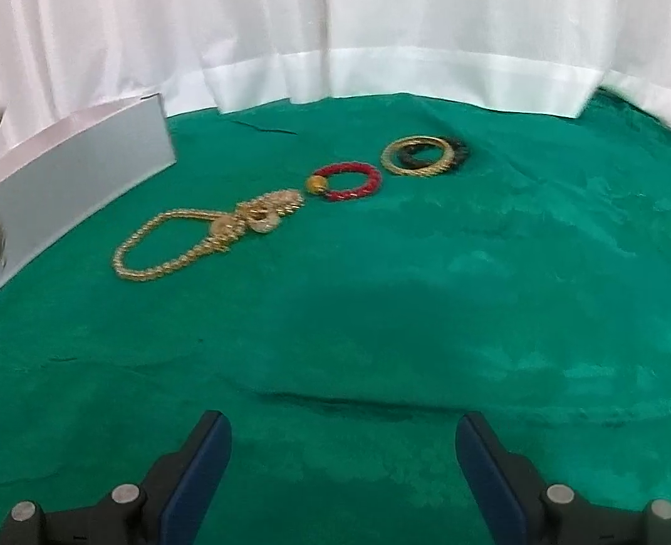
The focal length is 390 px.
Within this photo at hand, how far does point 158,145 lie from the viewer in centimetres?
43.2

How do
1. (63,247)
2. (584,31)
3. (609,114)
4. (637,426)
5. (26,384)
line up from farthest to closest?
(609,114) > (584,31) > (63,247) > (26,384) > (637,426)

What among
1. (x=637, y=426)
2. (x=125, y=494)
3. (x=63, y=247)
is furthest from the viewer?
(x=63, y=247)

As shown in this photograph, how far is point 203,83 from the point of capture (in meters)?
0.649

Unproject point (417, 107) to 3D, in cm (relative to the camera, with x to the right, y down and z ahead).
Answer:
(10.9, -22.5, 47.8)

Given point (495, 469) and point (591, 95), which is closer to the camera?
point (495, 469)

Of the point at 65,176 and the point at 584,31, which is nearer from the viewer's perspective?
the point at 65,176

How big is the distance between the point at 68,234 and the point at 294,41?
0.444m

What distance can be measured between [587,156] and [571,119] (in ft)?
0.585

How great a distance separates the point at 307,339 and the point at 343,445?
0.210ft

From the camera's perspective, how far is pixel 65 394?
176 mm

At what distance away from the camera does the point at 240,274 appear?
25.0cm

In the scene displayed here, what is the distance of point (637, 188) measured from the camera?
30.2cm

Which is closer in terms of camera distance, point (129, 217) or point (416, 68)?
point (129, 217)

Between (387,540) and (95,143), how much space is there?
0.453m

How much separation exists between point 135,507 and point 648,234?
36.2 cm

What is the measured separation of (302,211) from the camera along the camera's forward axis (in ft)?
1.009

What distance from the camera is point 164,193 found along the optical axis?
38.8cm

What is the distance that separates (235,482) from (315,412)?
48 millimetres

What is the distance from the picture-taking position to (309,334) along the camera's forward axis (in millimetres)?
200

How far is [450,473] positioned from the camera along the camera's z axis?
0.132 meters

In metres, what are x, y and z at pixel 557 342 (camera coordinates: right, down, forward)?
(0.117, 0.035, 0.176)

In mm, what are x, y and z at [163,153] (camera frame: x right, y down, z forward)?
(-219, -157, 443)
